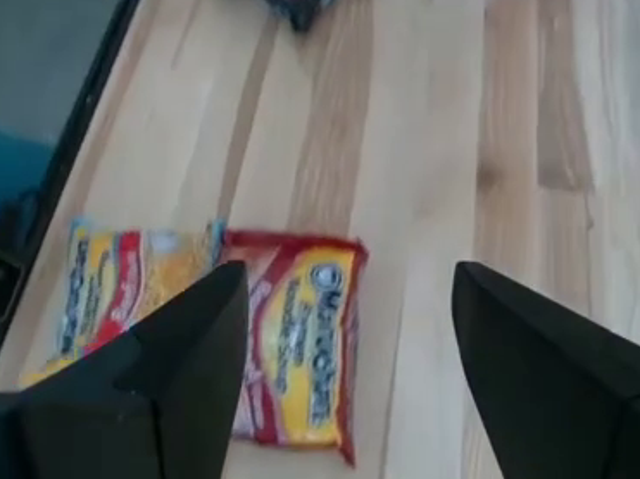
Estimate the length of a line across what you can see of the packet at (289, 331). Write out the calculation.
Actual size: about 13.0 cm
Opposite edges: (283, 444), (295, 235)
Size in the image = sqrt((295 - 283)^2 + (444 - 235)^2) = 209 px
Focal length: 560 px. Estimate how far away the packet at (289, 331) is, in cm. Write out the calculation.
Distance = focal length * actual size / size in the image = 560 * 13.0 / 209 = 34.8 cm
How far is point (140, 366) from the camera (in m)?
0.065
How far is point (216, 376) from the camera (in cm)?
8.4
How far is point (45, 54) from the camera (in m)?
1.580
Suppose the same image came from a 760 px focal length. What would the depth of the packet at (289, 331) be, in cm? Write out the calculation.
Distance = focal length * actual size / size in the image = 760 * 13.0 / 209 = 47.3 cm
